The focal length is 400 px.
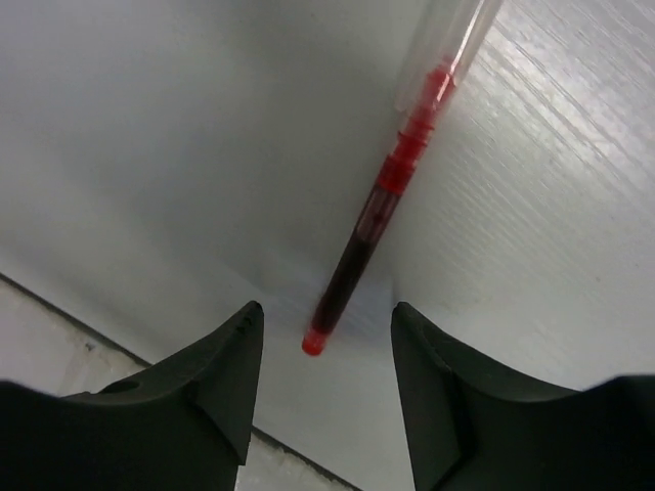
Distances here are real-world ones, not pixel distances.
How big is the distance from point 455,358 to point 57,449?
74 mm

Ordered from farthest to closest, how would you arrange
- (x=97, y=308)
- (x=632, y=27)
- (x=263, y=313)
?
(x=97, y=308) > (x=263, y=313) > (x=632, y=27)

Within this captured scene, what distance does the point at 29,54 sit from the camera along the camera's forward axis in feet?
0.41

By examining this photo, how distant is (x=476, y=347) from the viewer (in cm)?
15.4

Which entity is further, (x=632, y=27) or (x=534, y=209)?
(x=534, y=209)

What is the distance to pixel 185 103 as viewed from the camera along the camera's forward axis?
0.13 meters

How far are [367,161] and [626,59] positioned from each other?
7.2cm

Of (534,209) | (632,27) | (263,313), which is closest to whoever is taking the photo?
(632,27)

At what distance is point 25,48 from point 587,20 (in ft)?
0.54

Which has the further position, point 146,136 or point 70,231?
point 70,231

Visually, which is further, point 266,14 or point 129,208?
point 129,208

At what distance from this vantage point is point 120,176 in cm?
14.2

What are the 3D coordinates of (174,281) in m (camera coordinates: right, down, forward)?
(-0.064, 0.013, 0.162)

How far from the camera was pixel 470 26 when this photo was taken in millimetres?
104

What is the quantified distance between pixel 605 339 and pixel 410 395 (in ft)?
0.28

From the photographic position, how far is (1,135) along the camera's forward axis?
14.2 cm

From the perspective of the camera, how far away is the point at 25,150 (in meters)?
0.14

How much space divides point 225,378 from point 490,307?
98 millimetres

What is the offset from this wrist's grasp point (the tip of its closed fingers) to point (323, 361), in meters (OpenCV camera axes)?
(-0.002, 0.024, 0.021)

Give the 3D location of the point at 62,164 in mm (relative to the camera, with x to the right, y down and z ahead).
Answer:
(-97, -30, 144)

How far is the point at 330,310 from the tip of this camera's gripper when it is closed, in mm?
2

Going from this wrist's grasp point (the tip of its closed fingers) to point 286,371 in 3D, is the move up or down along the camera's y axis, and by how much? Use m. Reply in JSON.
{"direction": "down", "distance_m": 0.031}

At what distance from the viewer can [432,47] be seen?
0.355 ft

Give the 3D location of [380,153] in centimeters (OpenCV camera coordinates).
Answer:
(1.5, -2.9, 12.4)

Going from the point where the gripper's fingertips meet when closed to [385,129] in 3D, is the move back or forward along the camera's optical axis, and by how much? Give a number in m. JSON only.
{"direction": "back", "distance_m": 0.028}

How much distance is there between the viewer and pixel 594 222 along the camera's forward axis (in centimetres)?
12.4

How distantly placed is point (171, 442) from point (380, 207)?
88mm
